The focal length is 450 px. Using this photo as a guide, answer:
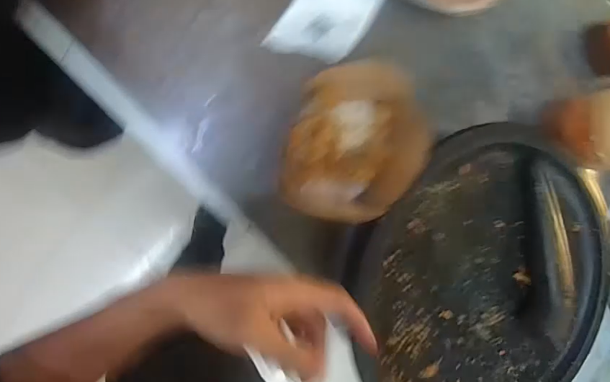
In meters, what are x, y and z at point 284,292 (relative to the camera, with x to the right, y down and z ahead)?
(-0.013, 0.067, 0.290)

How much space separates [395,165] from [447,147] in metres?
0.066

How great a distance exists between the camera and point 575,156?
0.463m

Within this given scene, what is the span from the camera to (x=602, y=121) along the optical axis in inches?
16.64

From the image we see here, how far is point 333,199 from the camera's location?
422 mm

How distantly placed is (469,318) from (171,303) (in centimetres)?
35.4

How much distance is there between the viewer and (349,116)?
1.382 ft

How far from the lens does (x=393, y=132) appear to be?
0.430m

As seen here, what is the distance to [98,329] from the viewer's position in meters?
0.270

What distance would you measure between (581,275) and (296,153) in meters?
0.411

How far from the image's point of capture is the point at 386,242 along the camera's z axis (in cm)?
42.5

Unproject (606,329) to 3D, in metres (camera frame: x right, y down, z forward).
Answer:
(0.530, 0.214, 0.607)

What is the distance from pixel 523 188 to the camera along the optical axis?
0.469m

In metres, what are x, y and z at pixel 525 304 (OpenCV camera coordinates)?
(0.276, 0.129, 0.485)

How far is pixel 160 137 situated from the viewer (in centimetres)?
43.8
